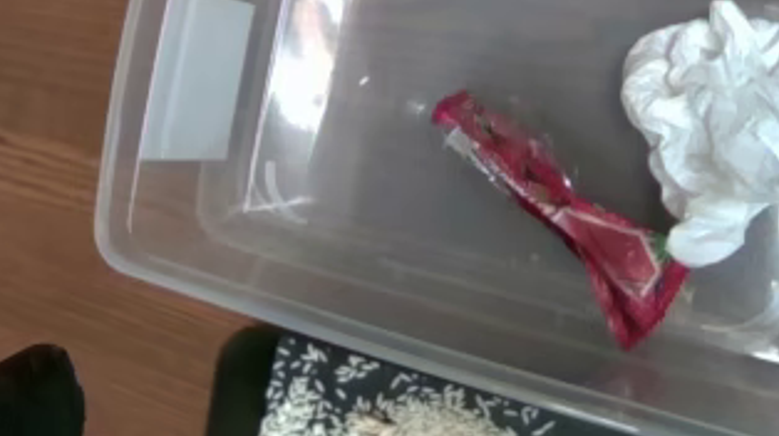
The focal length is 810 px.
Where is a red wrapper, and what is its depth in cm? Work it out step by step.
Position in the image: (633, 276)
Opposite edges: (473, 96), (663, 316)
Size in the image = √((663 − 473)² + (316 − 96)²) = 291 px
Actual size ≈ 12.8 cm
Depth = focal length × actual size ÷ size in the image = 810 × 12.8 ÷ 291 = 35.6 cm
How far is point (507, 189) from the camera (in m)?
0.351
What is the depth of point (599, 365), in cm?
36.4
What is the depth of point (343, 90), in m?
0.426
